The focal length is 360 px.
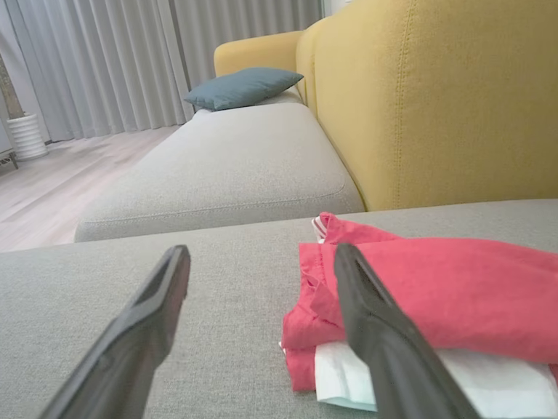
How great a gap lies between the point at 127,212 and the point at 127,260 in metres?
0.280

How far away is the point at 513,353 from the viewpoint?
202mm

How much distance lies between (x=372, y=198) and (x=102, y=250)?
1.479 feet

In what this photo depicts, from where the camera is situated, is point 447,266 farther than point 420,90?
No

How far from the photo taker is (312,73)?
1611 millimetres

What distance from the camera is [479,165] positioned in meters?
0.540

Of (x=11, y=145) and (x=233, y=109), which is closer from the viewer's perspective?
(x=233, y=109)

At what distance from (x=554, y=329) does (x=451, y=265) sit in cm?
6.5

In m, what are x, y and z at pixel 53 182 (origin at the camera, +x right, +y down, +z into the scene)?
(-1.469, -0.174, 2.244)

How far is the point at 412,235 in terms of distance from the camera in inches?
14.89

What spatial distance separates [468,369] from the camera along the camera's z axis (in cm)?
21.4

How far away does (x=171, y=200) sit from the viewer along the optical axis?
66.0 cm

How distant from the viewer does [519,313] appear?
21.3 cm

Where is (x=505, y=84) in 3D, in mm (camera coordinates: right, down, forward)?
(299, -165, 495)

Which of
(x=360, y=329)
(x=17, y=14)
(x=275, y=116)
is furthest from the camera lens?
(x=17, y=14)

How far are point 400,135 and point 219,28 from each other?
11.161ft

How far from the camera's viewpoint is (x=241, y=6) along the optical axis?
3.384m

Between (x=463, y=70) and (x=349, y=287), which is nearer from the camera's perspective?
(x=349, y=287)

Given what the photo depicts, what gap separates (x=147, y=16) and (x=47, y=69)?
1.170 meters

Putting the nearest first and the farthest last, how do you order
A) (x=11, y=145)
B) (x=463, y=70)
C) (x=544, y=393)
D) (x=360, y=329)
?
1. (x=360, y=329)
2. (x=544, y=393)
3. (x=463, y=70)
4. (x=11, y=145)

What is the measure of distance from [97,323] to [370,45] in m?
0.546

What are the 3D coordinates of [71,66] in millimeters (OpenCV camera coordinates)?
(-2078, -1433, 3504)

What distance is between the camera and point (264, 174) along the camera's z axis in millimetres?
693
